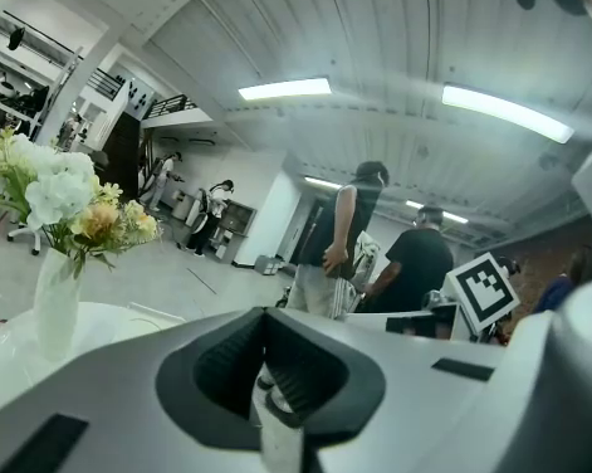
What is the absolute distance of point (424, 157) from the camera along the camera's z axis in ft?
8.306

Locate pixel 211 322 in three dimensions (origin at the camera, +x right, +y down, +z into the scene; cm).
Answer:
(-3.9, 4.3, 8.3)

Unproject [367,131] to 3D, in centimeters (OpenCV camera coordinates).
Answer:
(110.0, -149.7, 250.7)

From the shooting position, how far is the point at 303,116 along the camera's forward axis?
104.93 inches

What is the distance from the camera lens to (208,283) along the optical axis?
2.369m

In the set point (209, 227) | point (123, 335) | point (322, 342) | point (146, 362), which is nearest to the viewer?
point (146, 362)

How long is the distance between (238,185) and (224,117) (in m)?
1.482

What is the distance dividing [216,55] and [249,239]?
319.2 centimetres

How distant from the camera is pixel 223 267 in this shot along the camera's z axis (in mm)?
3328

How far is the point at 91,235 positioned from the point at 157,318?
25.1 centimetres

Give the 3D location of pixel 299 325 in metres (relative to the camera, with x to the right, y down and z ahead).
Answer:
(0.003, 0.044, 0.091)

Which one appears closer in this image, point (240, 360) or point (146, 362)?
point (146, 362)

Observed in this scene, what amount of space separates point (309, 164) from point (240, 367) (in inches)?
183.28

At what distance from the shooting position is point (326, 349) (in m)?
0.071

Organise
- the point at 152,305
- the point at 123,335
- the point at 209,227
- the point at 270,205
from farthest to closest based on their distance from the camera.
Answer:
the point at 270,205 > the point at 209,227 > the point at 152,305 > the point at 123,335

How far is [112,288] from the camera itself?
112.8 cm

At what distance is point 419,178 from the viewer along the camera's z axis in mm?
3121

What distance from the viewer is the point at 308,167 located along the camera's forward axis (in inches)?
175.55

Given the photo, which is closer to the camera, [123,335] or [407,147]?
[123,335]

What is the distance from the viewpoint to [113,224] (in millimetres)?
185

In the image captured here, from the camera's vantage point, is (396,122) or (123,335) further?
(396,122)

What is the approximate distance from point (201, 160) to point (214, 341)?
16.829 feet

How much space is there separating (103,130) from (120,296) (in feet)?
13.412
